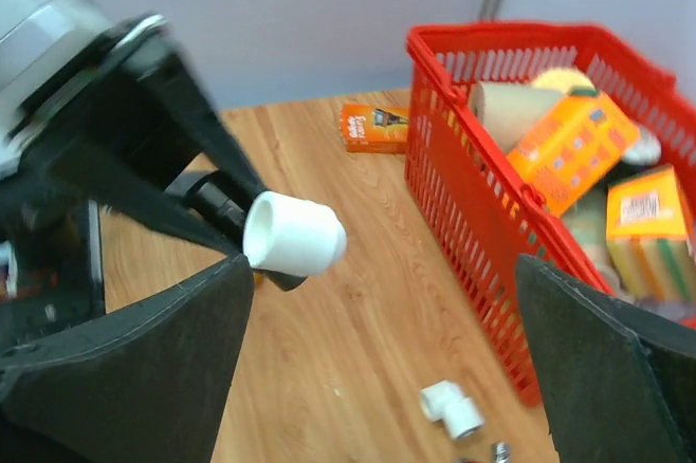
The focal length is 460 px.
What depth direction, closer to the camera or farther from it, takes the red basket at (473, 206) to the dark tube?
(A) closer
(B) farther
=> (A)
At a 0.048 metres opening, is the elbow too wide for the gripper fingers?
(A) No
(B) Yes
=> (A)
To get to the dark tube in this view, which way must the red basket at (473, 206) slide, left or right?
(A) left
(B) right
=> (A)
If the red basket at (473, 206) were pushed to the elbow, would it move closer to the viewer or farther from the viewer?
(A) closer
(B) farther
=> (A)
